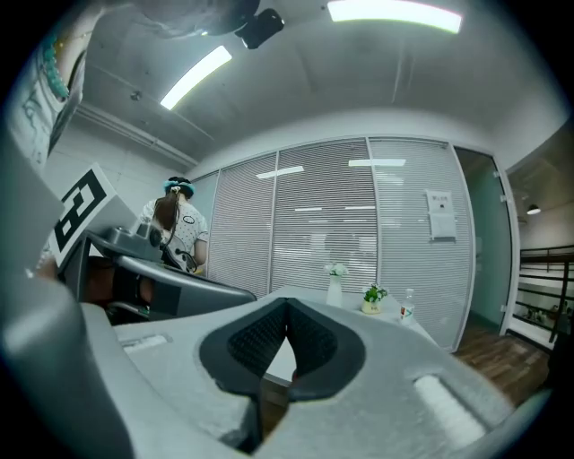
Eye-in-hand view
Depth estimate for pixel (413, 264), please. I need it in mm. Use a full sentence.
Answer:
Relative to the camera, pixel (413, 264) sits at a depth of 1000 millimetres.
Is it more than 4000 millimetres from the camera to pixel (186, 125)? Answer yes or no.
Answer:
no
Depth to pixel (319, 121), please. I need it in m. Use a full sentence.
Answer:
The estimated depth of pixel (319, 121) from the camera is 1.599 metres.
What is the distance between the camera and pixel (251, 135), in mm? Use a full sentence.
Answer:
In camera coordinates, pixel (251, 135) has a depth of 2024 millimetres.
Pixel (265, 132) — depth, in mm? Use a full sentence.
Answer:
Looking through the camera, pixel (265, 132) is about 1917 millimetres away.
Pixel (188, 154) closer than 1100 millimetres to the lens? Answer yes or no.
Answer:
no
